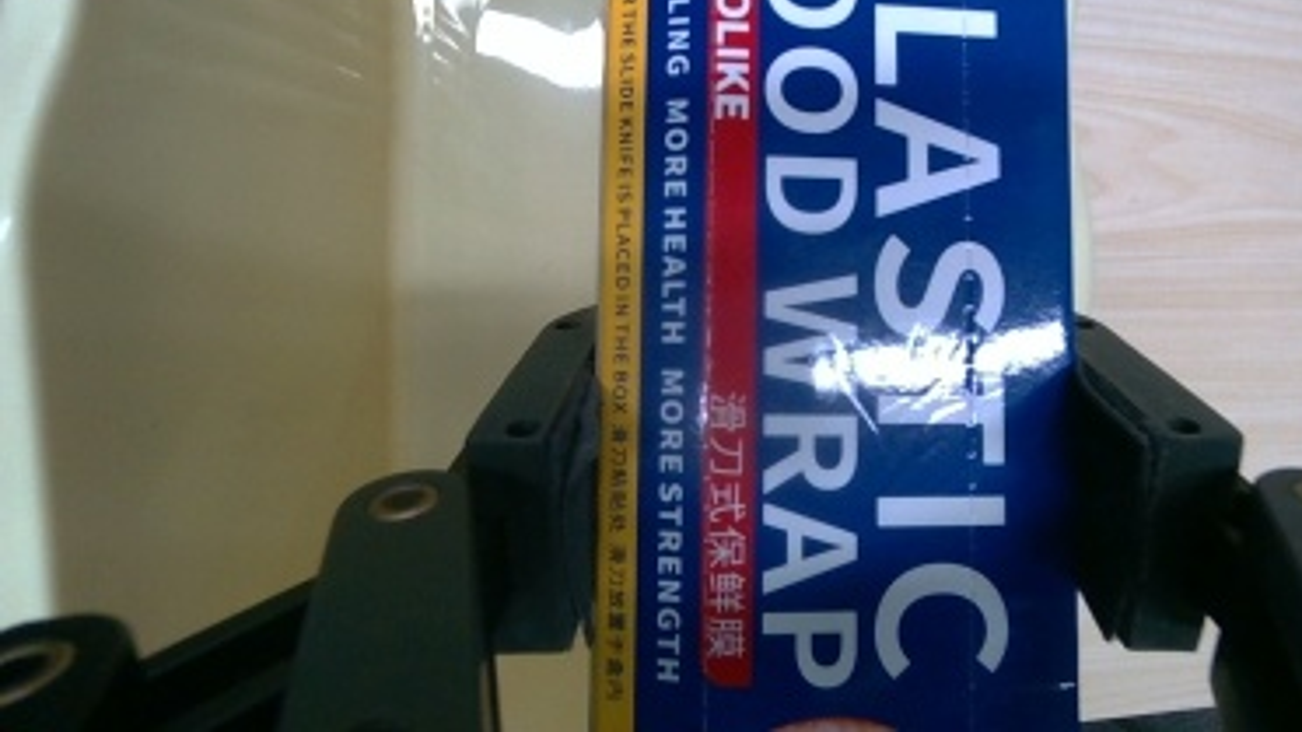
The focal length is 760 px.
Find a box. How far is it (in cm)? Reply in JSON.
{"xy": [838, 593], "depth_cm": 8.0}
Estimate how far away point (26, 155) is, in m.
0.099
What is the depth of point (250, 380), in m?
0.160
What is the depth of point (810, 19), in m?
0.086
